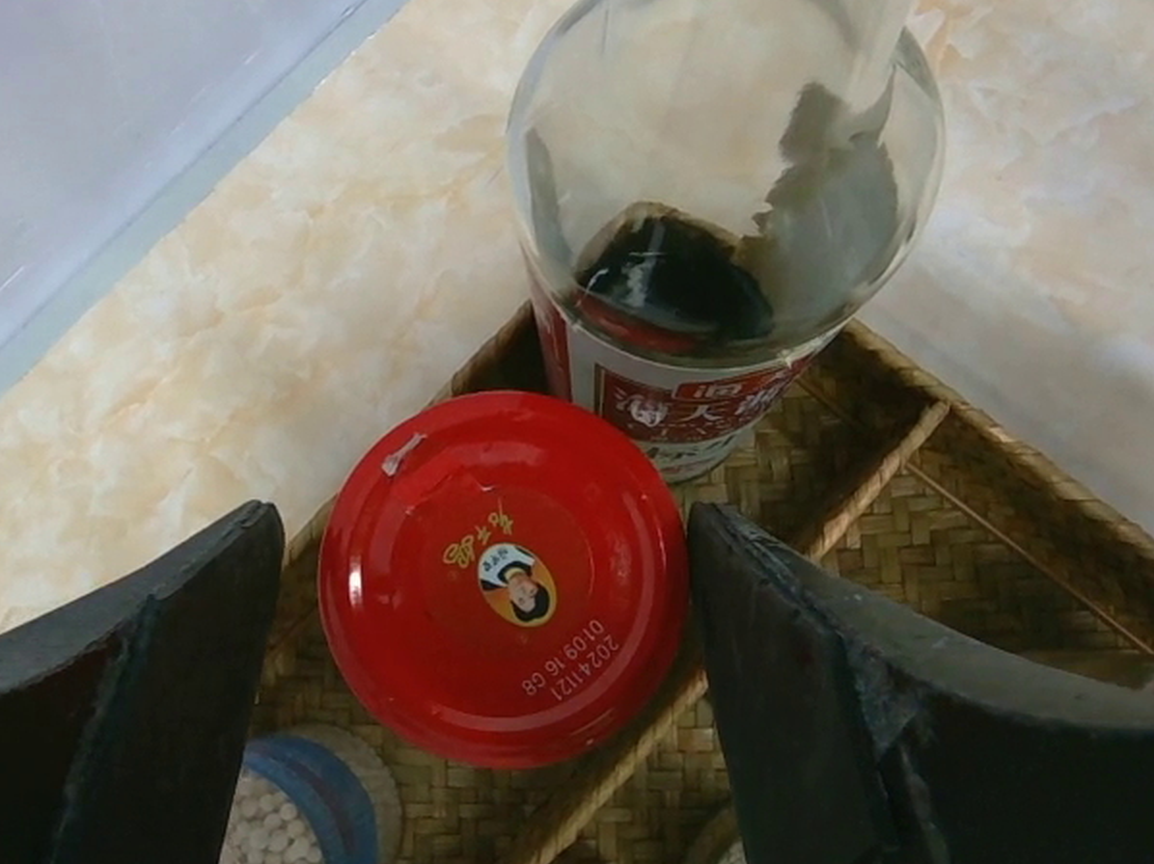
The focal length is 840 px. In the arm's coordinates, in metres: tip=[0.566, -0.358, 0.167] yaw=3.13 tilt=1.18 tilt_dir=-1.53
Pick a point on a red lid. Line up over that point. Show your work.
Red lid: at (504, 564)
Where the gripper would land: (480, 527)
Error right in the image: about 0.004 m
Error up in the image: about -0.008 m
Image right, in the arm's axes = (cos(yaw), sin(yaw)) = (cos(3.13), sin(3.13)) = (-1.000, 0.012)
Image up, in the arm's axes = (-sin(yaw), cos(yaw)) = (-0.012, -1.000)
Move = error right * image right + error up * image up = 0.004 * (-1.000, 0.012) + (-0.008) * (-0.012, -1.000) = (-0.004, 0.008) m
Goal = tip + move = (0.566, -0.358) + (-0.004, 0.008) = (0.562, -0.350) m
Length of the move = sqrt((-0.004)^2 + 0.008^2) = 0.009 m
Lined up before moving (within 0.02 m)? 0.009 < 0.02, so yes
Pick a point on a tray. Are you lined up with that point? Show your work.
Tray: at (1106, 610)
Where the gripper would land: (480, 527)
Error right in the image: about 0.172 m
Error up in the image: about -0.008 m
Image right, in the arm's axes = (cos(yaw), sin(yaw)) = (cos(3.13), sin(3.13)) = (-1.000, 0.012)
Image up, in the arm's axes = (-sin(yaw), cos(yaw)) = (-0.012, -1.000)
Move = error right * image right + error up * image up = 0.172 * (-1.000, 0.012) + (-0.008) * (-0.012, -1.000) = (-0.172, 0.010) m
Goal = tip + move = (0.566, -0.358) + (-0.172, 0.010) = (0.394, -0.348) m
Length of the move = sqrt((-0.172)^2 + 0.010^2) = 0.172 m
Lined up (within 0.02 m)? 0.172 >= 0.02, so no
